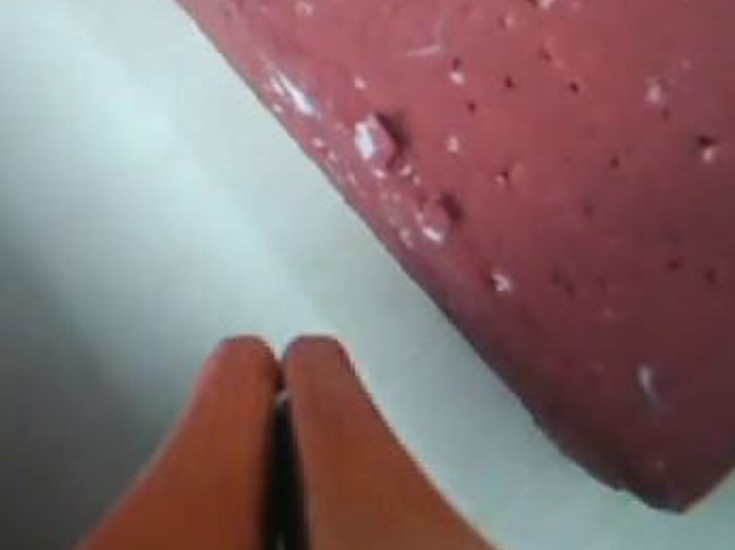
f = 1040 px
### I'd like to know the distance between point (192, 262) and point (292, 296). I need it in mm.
approx 17 mm

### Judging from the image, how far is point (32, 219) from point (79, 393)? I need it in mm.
I'd say 29 mm.

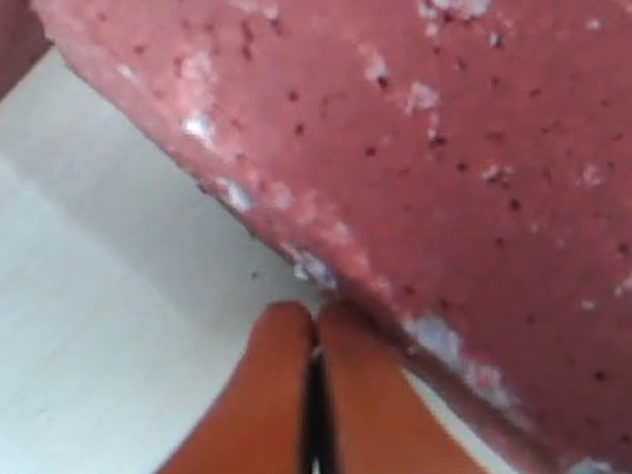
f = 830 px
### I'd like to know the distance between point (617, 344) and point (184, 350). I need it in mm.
approx 70 mm

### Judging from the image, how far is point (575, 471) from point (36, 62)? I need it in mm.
I'd say 97 mm.

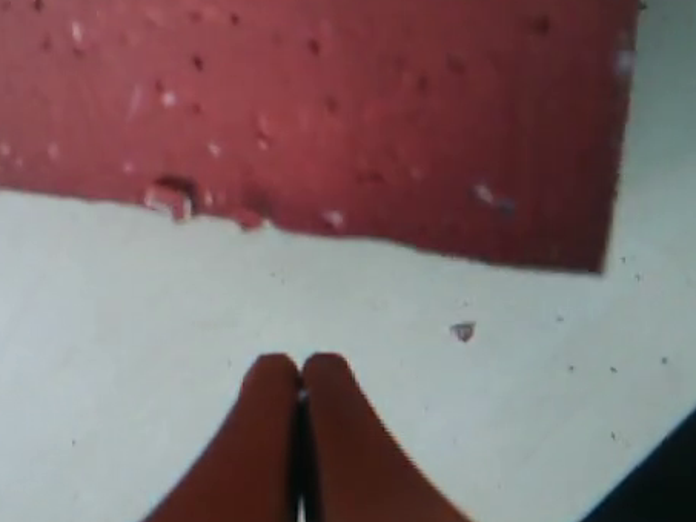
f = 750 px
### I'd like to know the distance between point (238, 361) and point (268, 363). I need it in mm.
approx 72 mm

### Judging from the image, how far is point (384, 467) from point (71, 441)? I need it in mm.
I'd say 115 mm.

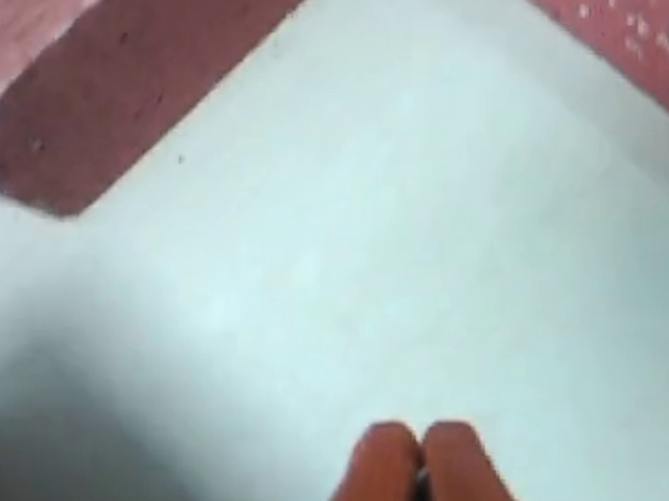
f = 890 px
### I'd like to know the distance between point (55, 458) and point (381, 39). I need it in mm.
approx 116 mm

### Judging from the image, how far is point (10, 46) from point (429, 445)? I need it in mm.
I'd say 104 mm.

